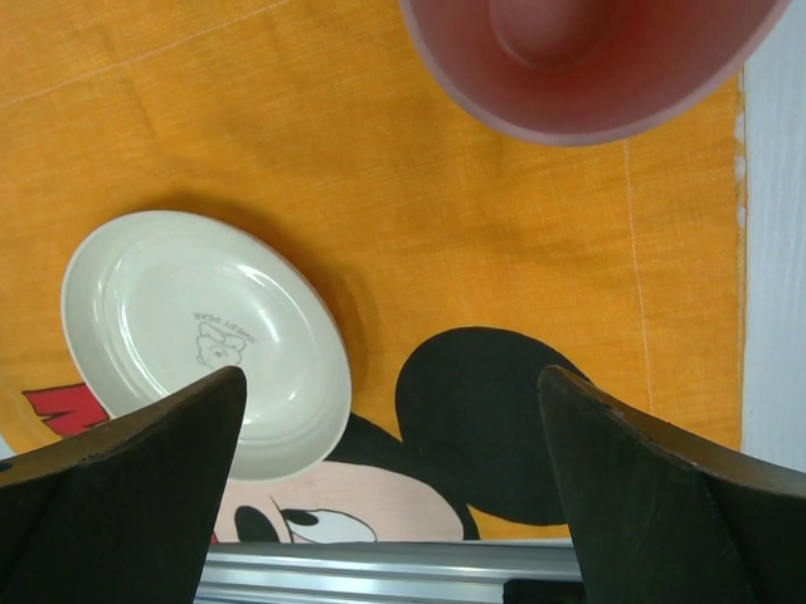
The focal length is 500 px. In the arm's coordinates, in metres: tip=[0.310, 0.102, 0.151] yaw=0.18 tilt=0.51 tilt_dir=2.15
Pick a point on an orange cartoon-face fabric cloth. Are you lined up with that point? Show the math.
Orange cartoon-face fabric cloth: at (474, 258)
Going straight down, the gripper lands at: (446, 249)
Offset right in the picture ≈ 0.015 m
Offset up in the picture ≈ -0.004 m
Picture right, in the arm's axes = (cos(yaw), sin(yaw)) = (cos(0.18), sin(0.18)) = (0.984, 0.179)
Picture up, in the arm's axes = (-sin(yaw), cos(yaw)) = (-0.179, 0.984)
Move = offset right × picture right + offset up × picture up = 0.015 × (0.984, 0.179) + (-0.004) × (-0.179, 0.984) = (0.015, -0.001) m
Goal = tip + move = (0.310, 0.102) + (0.015, -0.001) = (0.325, 0.101) m
Distance to move = √(0.015² + (-0.001)²) = 0.015 m
Lined up (within 0.02 m)? 0.015 < 0.02, so yes
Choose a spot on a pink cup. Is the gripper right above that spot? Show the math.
Pink cup: at (552, 72)
Going straight down, the gripper lands at: (446, 249)
Offset right in the picture ≈ 0.044 m
Offset up in the picture ≈ 0.087 m
Picture right, in the arm's axes = (cos(yaw), sin(yaw)) = (cos(0.18), sin(0.18)) = (0.984, 0.179)
Picture up, in the arm's axes = (-sin(yaw), cos(yaw)) = (-0.179, 0.984)
Move = offset right × picture right + offset up × picture up = 0.044 × (0.984, 0.179) + 0.087 × (-0.179, 0.984) = (0.028, 0.093) m
Goal = tip + move = (0.310, 0.102) + (0.028, 0.093) = (0.338, 0.195) m
Distance to move = √(0.028² + 0.093²) = 0.097 m
Lined up (within 0.02 m)? 0.097 ≥ 0.02, so no
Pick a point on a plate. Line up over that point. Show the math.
Plate: at (174, 296)
Going straight down, the gripper lands at: (446, 249)
Offset right in the picture ≈ -0.173 m
Offset up in the picture ≈ -0.043 m
Picture right, in the arm's axes = (cos(yaw), sin(yaw)) = (cos(0.18), sin(0.18)) = (0.984, 0.179)
Picture up, in the arm's axes = (-sin(yaw), cos(yaw)) = (-0.179, 0.984)
Move = offset right × picture right + offset up × picture up = -0.173 × (0.984, 0.179) + (-0.043) × (-0.179, 0.984) = (-0.163, -0.073) m
Goal = tip + move = (0.310, 0.102) + (-0.163, -0.073) = (0.147, 0.029) m
Distance to move = √((-0.163)² + (-0.073)²) = 0.179 m
Lined up before moving (within 0.02 m)? 0.179 ≥ 0.02, so no
